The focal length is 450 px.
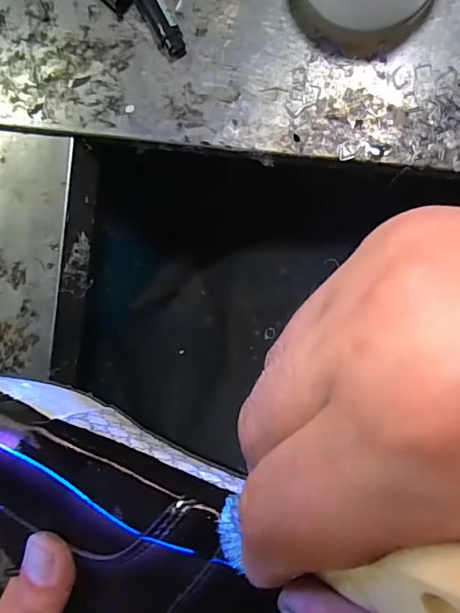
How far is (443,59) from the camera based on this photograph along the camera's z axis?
291mm

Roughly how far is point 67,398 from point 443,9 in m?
0.34

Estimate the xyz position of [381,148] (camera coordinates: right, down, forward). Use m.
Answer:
(0.103, -0.107, 0.302)

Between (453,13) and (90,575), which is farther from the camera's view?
(453,13)

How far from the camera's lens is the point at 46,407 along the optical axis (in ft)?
0.76

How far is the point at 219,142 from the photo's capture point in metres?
0.33

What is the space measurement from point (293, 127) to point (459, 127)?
109 millimetres

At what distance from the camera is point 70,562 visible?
0.20m

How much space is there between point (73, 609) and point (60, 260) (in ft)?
0.79

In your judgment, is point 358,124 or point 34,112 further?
point 34,112

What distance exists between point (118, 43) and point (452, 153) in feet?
0.81

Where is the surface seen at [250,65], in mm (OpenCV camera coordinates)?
(15, -168, 317)

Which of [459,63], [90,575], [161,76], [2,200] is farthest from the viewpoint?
[2,200]

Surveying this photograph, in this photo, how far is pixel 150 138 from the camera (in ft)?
1.11

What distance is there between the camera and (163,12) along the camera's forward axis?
0.31 meters

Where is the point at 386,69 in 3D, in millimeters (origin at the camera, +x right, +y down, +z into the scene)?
(106, -159, 299)

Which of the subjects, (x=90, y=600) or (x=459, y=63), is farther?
(x=459, y=63)

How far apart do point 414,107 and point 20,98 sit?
28.8cm

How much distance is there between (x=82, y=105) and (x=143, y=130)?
50 millimetres

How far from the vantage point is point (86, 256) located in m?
0.39

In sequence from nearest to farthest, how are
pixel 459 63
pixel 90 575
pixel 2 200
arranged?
pixel 90 575 → pixel 459 63 → pixel 2 200

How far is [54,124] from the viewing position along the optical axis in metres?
0.35

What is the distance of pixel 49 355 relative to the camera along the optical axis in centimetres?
37.0
